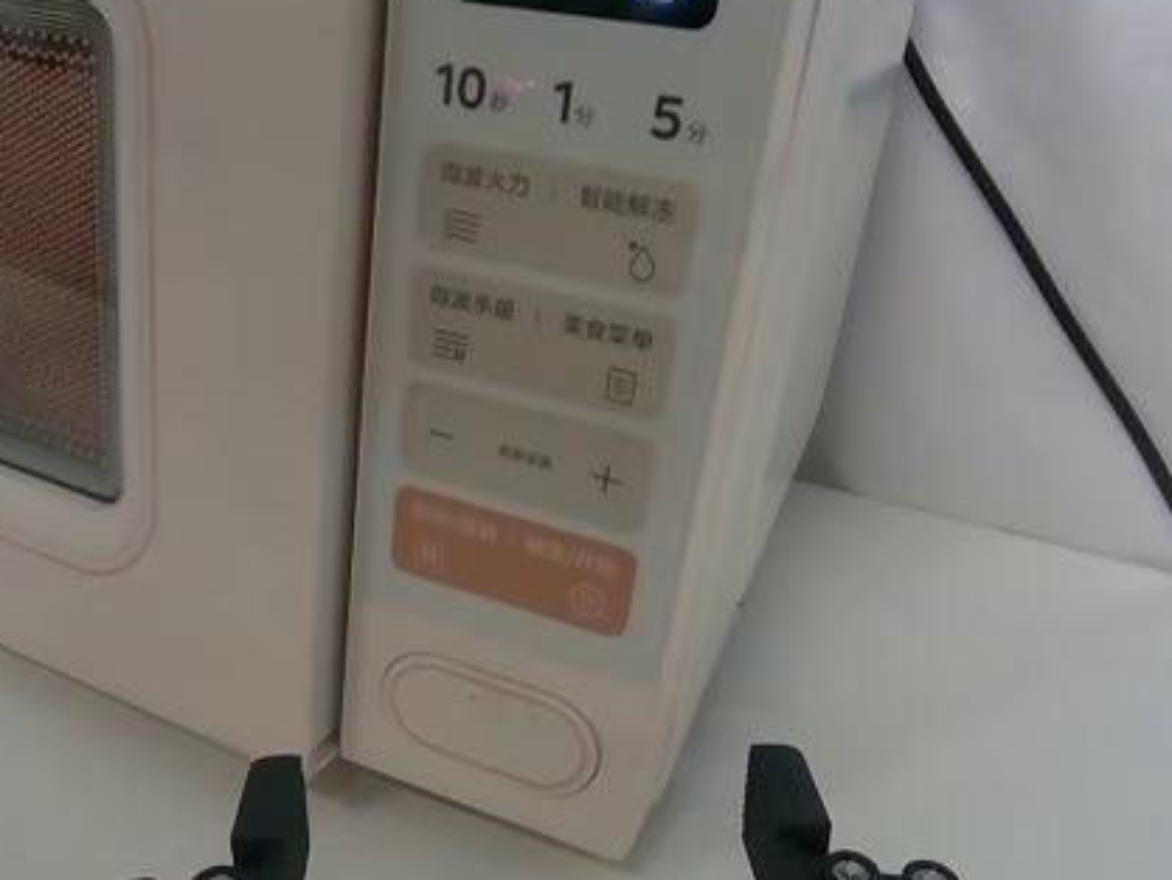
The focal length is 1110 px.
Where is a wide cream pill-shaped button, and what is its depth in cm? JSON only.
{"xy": [482, 721], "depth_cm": 27.1}
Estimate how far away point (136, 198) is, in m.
0.26
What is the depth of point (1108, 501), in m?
0.48
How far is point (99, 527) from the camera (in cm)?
30.5
